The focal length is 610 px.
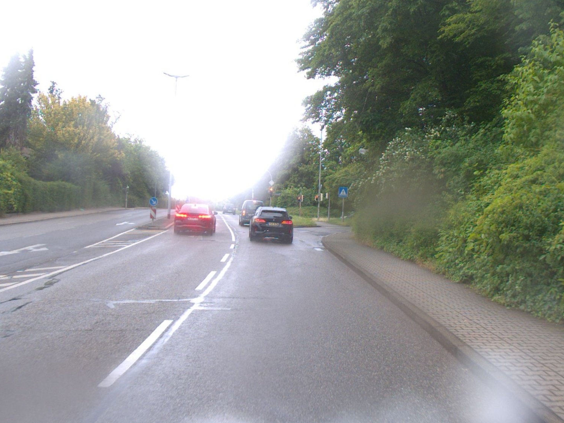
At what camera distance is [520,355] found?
19.5ft

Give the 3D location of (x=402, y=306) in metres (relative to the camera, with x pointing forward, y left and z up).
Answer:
(9.45, -1.88, -1.41)

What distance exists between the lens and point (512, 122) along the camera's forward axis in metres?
11.7

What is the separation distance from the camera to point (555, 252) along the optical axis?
7926mm

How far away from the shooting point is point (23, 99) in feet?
199

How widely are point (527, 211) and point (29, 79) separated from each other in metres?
61.4

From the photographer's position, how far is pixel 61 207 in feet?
164

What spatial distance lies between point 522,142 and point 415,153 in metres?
9.11

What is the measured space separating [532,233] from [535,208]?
332 mm

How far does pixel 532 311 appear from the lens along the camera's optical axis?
8.40 metres

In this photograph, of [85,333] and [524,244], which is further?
[524,244]

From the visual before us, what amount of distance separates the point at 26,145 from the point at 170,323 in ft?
193

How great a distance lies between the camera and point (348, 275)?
14.3 meters

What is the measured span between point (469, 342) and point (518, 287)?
2821mm

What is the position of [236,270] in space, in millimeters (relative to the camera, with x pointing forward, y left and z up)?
(14858, 1096, -1356)

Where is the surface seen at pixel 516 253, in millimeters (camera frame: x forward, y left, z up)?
(9270, -3639, -619)

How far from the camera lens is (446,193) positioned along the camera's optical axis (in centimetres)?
1996

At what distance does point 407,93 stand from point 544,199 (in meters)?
19.4

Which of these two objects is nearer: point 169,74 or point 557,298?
point 557,298

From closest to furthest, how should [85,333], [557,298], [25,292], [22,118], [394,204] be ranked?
[85,333], [557,298], [25,292], [394,204], [22,118]

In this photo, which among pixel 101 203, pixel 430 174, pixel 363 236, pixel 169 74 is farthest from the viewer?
pixel 101 203

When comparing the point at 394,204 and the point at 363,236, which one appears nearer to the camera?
the point at 394,204

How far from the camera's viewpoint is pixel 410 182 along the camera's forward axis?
20.6m
